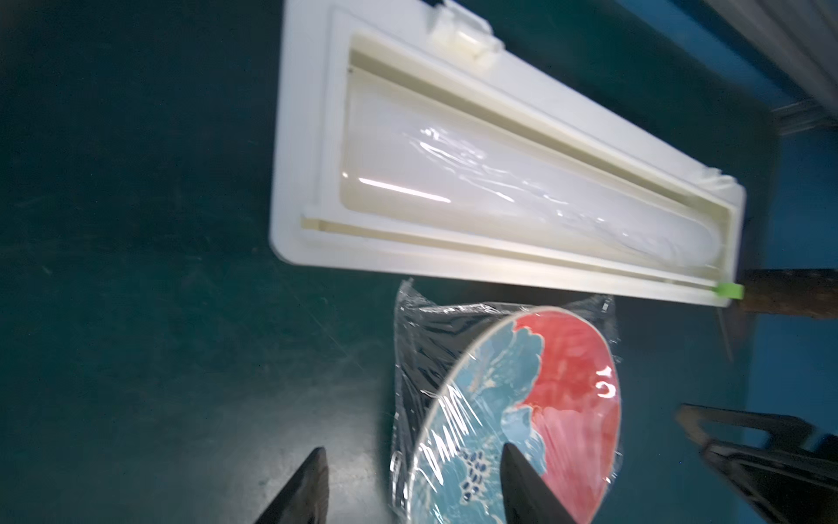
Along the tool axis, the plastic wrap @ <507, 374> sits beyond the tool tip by 9.6 cm.
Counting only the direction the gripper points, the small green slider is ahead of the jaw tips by 13.9 cm.
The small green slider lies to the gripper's right.
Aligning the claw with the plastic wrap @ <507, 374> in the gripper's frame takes 6.7 cm right and 6.5 cm down.
